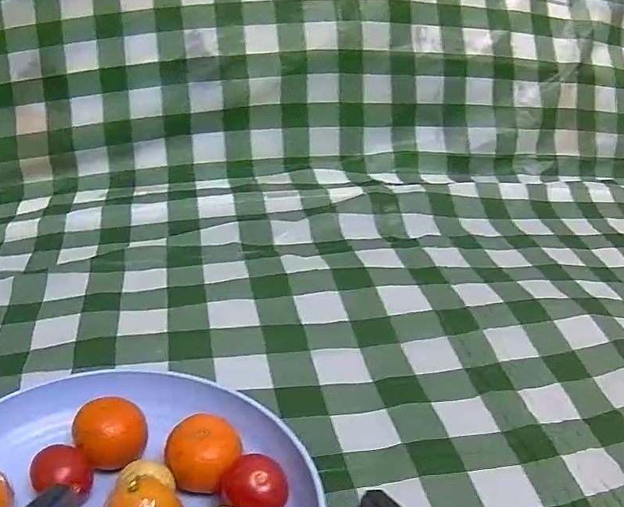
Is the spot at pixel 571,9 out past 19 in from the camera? Yes.
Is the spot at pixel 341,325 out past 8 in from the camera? Yes.
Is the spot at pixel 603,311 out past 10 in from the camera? Yes.
